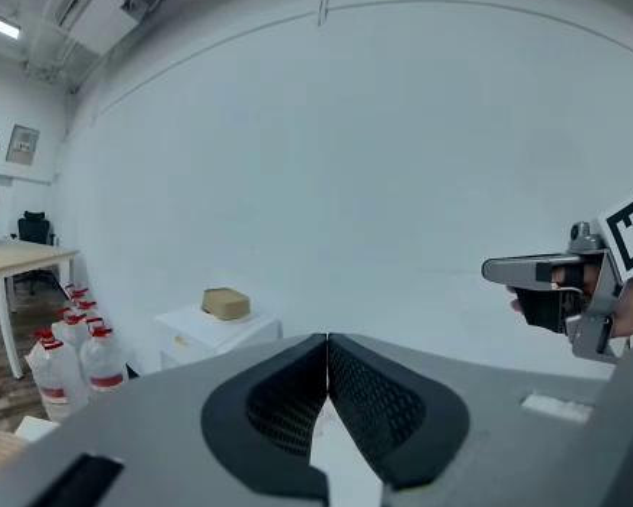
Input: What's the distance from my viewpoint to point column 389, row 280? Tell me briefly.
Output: It's about 65.9 centimeters away.
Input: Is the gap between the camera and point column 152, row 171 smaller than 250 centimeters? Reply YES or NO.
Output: YES
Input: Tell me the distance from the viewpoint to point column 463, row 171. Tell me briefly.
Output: Approximately 55.3 centimeters.
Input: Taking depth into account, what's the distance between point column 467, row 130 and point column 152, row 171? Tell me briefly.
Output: Looks like 154.6 centimeters.
